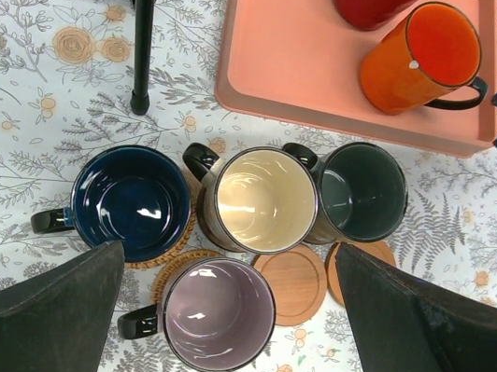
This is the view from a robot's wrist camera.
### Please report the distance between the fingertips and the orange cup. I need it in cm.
38.9

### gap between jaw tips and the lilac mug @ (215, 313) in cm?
22.8

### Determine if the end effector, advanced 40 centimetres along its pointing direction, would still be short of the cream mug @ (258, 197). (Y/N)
N.

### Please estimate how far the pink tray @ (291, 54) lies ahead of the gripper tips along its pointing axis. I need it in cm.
31.1

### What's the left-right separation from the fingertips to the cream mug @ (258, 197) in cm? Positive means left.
-2.6

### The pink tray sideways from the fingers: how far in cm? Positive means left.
-6.4

